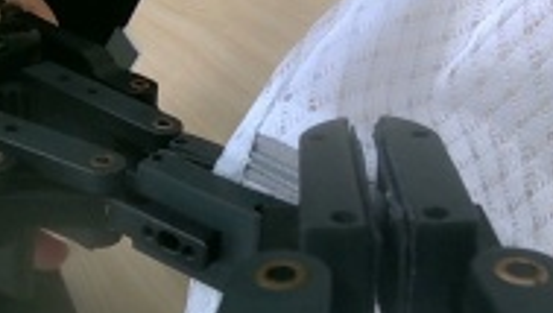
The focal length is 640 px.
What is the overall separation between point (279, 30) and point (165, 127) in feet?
0.383

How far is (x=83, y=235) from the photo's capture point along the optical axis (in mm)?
142

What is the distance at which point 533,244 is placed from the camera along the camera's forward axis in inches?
5.42

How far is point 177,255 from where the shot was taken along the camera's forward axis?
0.134 meters

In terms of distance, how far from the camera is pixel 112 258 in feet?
0.993

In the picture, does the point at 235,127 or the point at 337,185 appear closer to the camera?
the point at 337,185

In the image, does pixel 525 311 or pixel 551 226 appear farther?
pixel 551 226

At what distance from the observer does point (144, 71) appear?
1.138 feet

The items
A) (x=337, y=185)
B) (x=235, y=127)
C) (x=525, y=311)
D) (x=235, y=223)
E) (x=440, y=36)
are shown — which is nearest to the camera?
(x=525, y=311)

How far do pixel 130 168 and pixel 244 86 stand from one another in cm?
12.9

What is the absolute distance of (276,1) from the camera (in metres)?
0.264

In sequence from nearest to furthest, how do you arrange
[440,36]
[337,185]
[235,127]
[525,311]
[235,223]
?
[525,311]
[337,185]
[235,223]
[440,36]
[235,127]

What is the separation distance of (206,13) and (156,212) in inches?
7.80

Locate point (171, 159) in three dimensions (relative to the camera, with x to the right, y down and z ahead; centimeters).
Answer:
(-2.2, 0.1, 13.8)

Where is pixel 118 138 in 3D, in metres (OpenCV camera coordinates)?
(-0.036, -0.004, 0.149)

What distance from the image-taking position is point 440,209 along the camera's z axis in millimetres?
74

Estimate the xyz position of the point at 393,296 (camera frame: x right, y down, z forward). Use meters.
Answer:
(0.015, 0.018, 0.080)

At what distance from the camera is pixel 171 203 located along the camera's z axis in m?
0.135

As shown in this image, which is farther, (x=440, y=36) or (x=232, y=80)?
(x=232, y=80)

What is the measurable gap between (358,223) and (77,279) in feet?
0.919

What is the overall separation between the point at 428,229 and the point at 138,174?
0.260 feet

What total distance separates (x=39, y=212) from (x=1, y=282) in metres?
0.034

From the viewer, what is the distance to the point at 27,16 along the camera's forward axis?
0.614 feet
